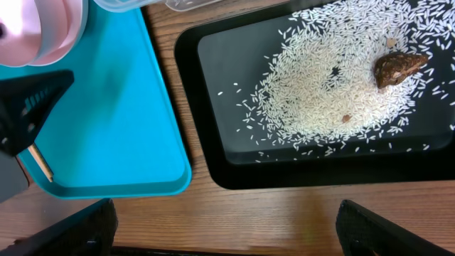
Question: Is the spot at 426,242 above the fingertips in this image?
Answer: no

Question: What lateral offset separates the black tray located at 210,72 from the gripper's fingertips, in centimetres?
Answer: left by 1.8 centimetres

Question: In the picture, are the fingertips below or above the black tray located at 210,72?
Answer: below

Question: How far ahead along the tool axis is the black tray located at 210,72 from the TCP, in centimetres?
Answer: 19.5 centimetres

